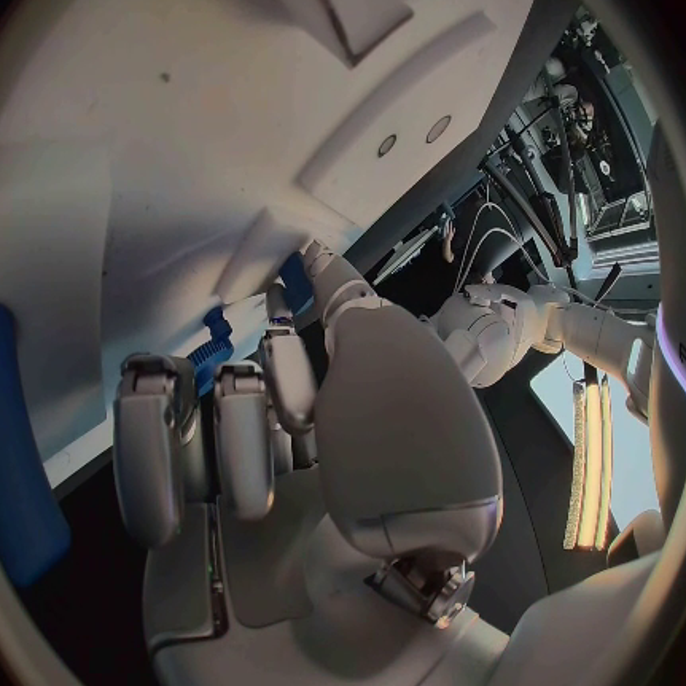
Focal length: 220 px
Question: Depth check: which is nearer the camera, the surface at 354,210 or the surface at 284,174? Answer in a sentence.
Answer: It looks like the surface at 284,174 is nearer.

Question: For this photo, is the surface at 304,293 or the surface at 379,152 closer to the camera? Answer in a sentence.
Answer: The surface at 379,152 is closer.

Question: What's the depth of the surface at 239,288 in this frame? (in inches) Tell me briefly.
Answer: Roughly 4 inches.

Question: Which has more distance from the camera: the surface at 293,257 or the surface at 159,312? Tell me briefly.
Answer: Farther: the surface at 293,257

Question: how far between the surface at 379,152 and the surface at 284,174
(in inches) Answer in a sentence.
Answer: My estimate is 2 inches.

